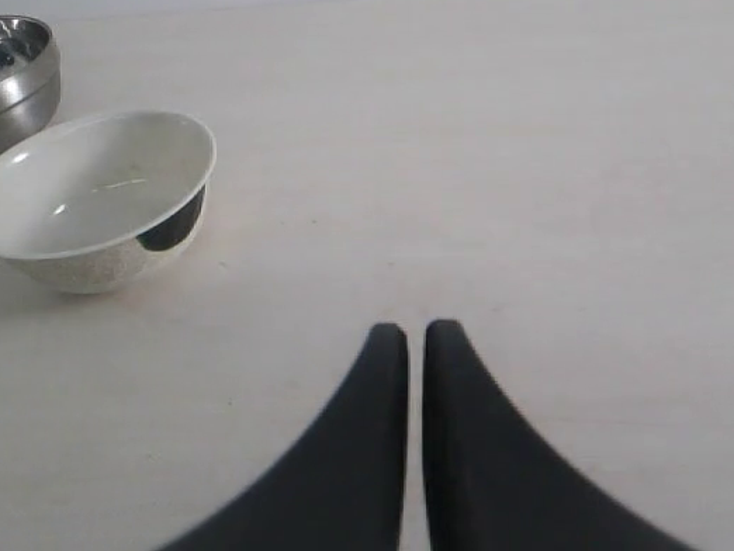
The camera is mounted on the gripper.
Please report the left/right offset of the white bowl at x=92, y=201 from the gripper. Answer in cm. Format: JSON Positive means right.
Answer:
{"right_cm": -18.8}
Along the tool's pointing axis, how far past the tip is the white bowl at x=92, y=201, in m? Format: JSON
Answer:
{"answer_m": 0.283}
